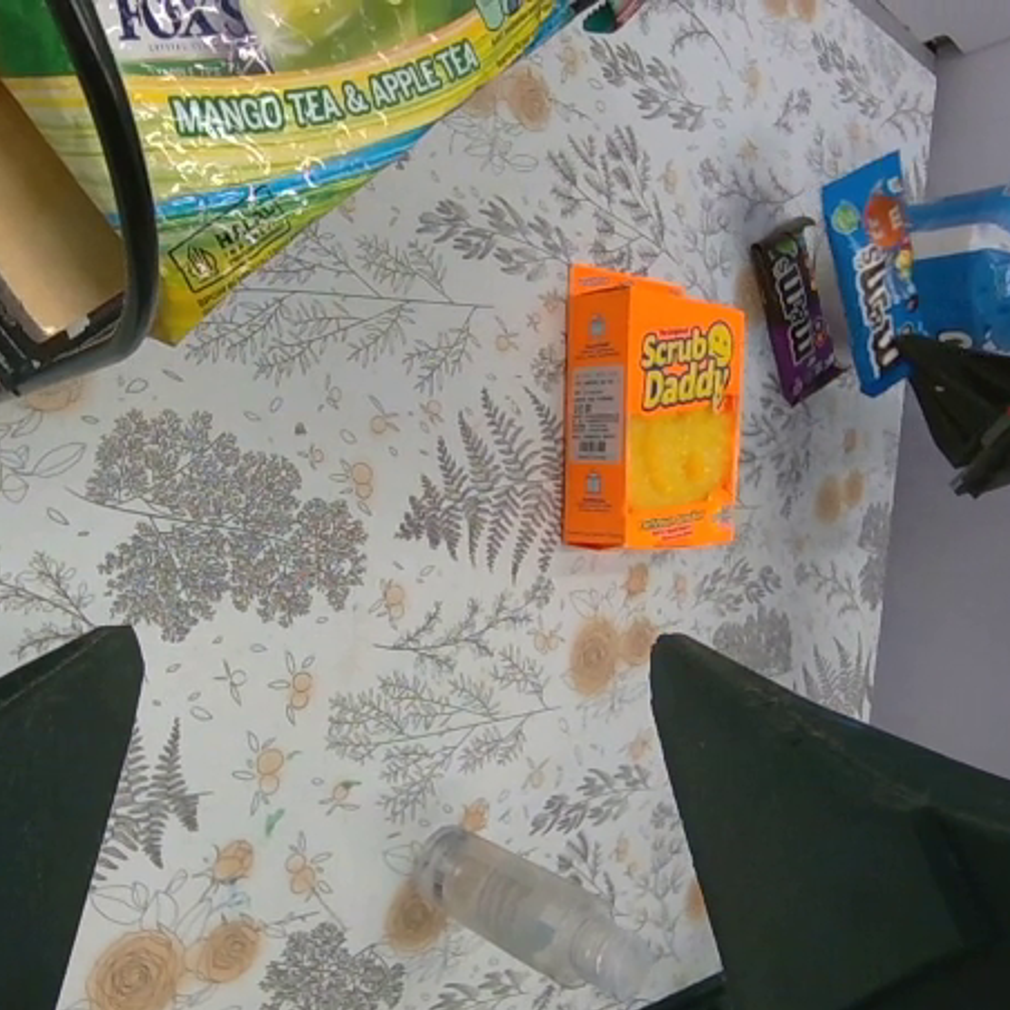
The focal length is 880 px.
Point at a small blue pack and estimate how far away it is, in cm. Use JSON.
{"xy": [868, 213], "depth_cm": 51.2}
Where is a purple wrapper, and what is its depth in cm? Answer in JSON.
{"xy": [798, 325], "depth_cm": 58.6}
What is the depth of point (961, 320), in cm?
55.9
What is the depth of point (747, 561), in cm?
59.8
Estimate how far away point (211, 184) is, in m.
0.139
